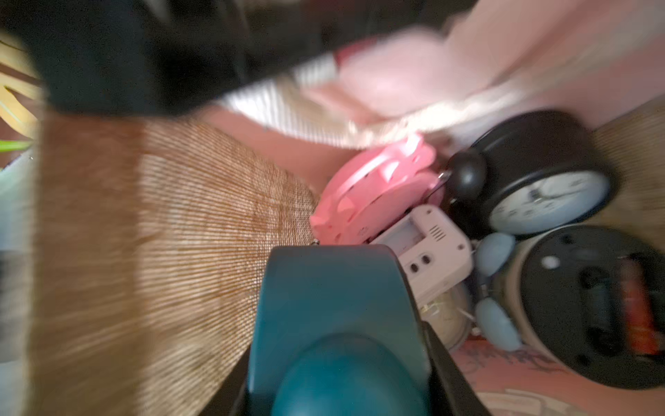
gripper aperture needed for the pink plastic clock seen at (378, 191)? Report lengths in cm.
About 9.0 cm
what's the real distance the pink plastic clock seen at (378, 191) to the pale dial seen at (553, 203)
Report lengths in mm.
About 116 mm
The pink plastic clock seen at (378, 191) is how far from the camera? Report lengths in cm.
About 15.2 cm
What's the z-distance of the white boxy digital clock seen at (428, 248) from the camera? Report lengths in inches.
About 6.5 in
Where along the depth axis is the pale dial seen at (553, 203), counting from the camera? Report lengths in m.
About 0.153 m
